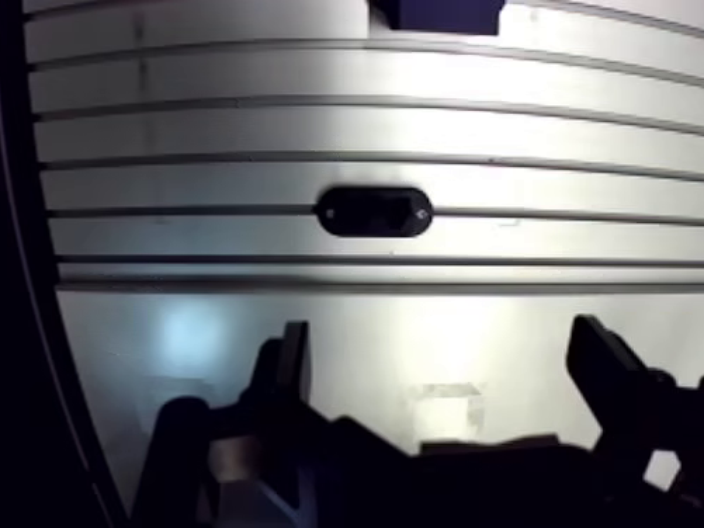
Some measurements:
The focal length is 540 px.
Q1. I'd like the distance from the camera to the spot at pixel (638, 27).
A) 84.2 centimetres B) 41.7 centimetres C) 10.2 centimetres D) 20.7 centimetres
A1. B

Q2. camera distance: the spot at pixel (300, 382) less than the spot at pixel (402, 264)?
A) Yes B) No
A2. A

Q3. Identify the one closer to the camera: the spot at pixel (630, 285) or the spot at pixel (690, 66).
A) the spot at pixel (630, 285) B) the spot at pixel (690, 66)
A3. B

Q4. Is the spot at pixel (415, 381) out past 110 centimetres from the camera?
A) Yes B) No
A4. B

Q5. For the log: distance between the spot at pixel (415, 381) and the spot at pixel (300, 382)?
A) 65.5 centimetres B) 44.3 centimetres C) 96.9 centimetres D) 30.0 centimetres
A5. B

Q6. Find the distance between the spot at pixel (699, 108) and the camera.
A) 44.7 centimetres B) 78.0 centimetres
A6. A

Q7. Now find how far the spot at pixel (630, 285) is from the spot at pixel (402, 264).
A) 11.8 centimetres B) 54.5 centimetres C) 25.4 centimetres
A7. C

